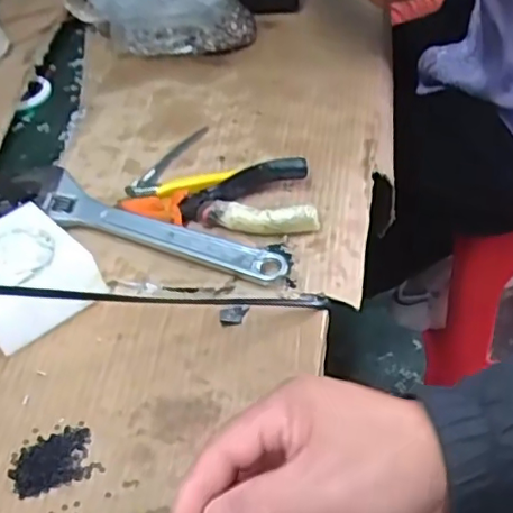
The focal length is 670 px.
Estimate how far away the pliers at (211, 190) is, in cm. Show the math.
Opposite edges: (124, 210), (306, 160)
Real span across the view ≈ 14.9 cm
Span in the image = √((306 − 124)² + (210 − 160)²) = 189 px
Distance = focal length × real span ÷ span in the image = 670 × 14.9 ÷ 189 = 52.8 cm
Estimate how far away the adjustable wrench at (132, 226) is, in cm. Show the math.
Opposite edges: (15, 179), (278, 282)
Real span across the view ≈ 21.6 cm
Span in the image = √((278 − 15)² + (282 − 179)²) = 282 px
Distance = focal length × real span ÷ span in the image = 670 × 21.6 ÷ 282 = 51.3 cm
